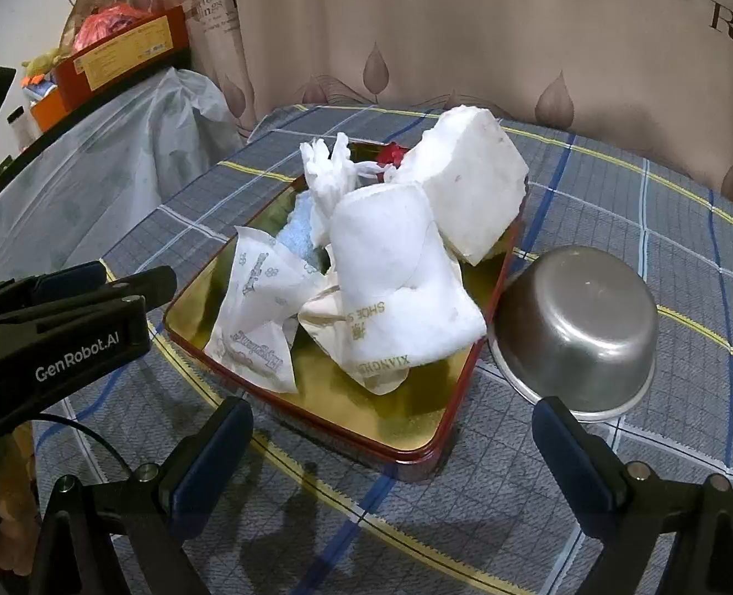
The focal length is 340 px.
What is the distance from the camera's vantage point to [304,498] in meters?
0.15

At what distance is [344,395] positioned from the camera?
0.625 ft

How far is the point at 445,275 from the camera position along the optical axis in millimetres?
141

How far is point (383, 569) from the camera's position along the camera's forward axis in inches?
4.85

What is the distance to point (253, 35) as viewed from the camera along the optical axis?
0.42 meters

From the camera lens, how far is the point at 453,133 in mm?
160

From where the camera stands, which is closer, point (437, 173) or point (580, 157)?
point (437, 173)

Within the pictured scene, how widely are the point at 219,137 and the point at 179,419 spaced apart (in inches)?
32.13

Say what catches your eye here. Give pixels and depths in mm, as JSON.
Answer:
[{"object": "upturned steel bowl", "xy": [577, 329], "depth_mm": 151}, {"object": "gold tin tray", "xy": [427, 401], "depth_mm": 180}]

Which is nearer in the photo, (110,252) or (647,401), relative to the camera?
(647,401)

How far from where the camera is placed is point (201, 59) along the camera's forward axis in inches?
24.50

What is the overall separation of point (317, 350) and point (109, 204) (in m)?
0.75

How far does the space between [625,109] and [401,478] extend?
0.45m

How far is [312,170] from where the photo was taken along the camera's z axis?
17.7 cm

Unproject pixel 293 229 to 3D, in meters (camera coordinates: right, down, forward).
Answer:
(-0.048, -0.045, 0.217)

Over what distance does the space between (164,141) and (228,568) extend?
84.8cm

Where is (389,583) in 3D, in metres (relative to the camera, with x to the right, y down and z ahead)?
(0.008, 0.135, 0.118)

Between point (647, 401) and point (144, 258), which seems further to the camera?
point (144, 258)
